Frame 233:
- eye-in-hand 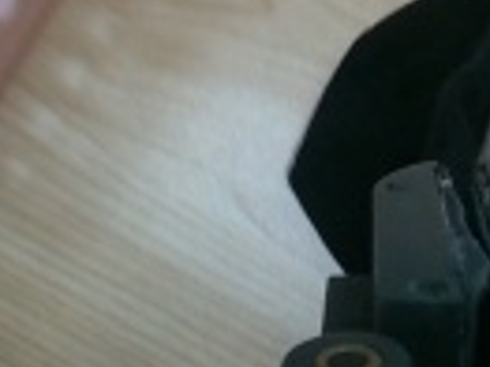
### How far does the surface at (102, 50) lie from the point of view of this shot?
22.8 centimeters

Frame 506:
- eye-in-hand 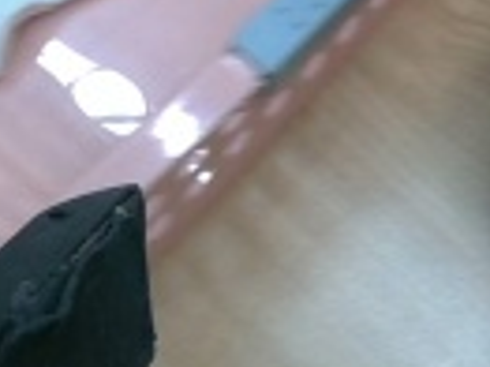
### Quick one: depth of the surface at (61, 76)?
25.2 centimeters

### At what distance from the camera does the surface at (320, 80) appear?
23.8 centimeters

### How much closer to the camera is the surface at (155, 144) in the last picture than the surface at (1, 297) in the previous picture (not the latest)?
6.1 centimeters

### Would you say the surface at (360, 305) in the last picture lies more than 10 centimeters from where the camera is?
yes

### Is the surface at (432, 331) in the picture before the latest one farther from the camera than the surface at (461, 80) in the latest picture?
no

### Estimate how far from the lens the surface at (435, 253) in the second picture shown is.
22.6 centimeters

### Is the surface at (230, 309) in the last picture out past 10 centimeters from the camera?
yes

